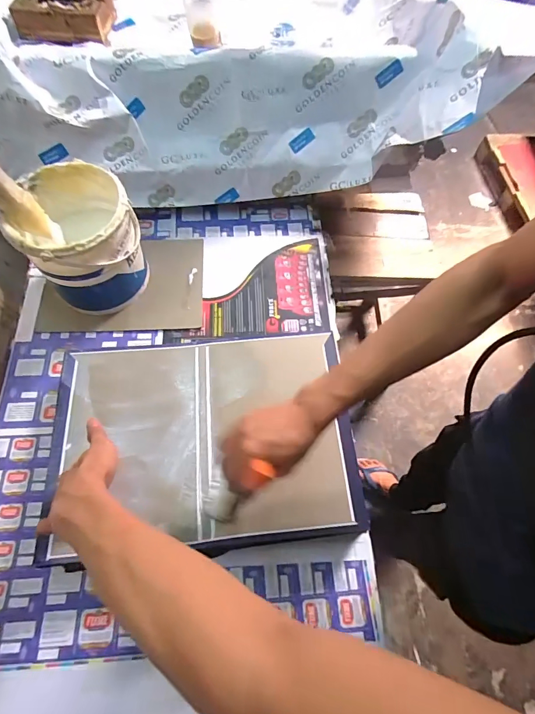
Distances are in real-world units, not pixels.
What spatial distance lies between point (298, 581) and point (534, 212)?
204.2 cm

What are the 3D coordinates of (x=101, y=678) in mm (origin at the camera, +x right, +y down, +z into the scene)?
(-213, 409, 492)

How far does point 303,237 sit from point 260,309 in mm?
203

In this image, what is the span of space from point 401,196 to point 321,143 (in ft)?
1.236

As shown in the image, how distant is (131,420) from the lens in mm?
546

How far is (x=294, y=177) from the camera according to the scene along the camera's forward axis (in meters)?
0.735

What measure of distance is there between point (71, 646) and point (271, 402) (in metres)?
0.412

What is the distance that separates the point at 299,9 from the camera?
712 millimetres

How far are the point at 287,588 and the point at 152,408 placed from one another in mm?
318

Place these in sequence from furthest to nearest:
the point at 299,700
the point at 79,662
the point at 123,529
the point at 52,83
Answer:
the point at 52,83 → the point at 79,662 → the point at 123,529 → the point at 299,700

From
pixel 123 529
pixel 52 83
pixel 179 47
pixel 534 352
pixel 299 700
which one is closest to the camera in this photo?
pixel 299 700

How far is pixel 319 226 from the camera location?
0.794 meters

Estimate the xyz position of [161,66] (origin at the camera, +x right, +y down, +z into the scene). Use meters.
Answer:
(-0.189, -0.519, 0.635)

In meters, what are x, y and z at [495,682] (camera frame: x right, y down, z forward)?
(0.659, 0.940, 1.143)

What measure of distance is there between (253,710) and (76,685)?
437mm

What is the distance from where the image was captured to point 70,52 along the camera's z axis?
62.2cm

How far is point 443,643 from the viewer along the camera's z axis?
1.188 metres

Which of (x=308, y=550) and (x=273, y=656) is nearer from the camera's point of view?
(x=273, y=656)

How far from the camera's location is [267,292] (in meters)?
0.720

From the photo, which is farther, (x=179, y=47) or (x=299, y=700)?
(x=179, y=47)

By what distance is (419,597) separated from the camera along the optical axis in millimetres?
1260

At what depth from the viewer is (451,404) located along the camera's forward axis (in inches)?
58.82
